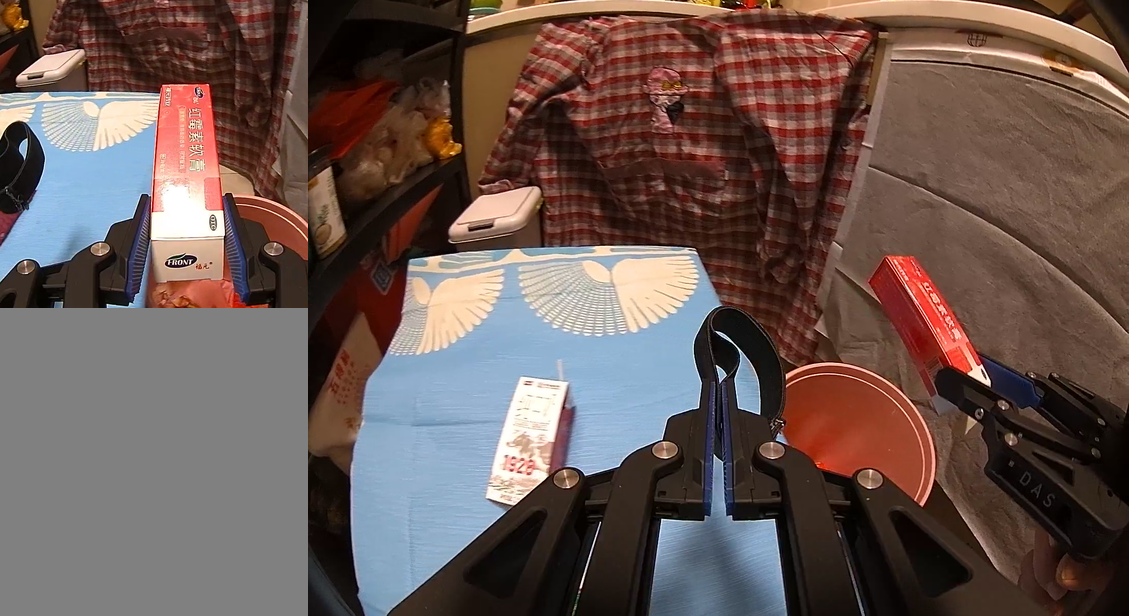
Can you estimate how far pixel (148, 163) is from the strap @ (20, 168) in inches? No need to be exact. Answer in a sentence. In the real scene, the strap @ (20, 168) and pixel (148, 163) are separated by 9 inches, point to point.
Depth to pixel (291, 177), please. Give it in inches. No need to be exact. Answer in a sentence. In this image, the depth of pixel (291, 177) is roughly 17 inches.
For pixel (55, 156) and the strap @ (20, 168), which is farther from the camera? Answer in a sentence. Of pixel (55, 156) and the strap @ (20, 168), the one farther from the camera is pixel (55, 156).
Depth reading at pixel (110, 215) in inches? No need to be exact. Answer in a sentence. Pixel (110, 215) is at a depth of 12 inches.
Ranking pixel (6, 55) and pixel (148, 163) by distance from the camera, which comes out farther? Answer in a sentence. Of pixel (6, 55) and pixel (148, 163), the one farther from the camera is pixel (6, 55).
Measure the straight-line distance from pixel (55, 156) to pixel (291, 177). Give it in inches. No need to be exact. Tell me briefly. Straight-line distance, pixel (55, 156) to pixel (291, 177): 17 inches.
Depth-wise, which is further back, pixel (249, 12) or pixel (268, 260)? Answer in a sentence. Out of pixel (249, 12) and pixel (268, 260), the one further from the camera is pixel (249, 12).
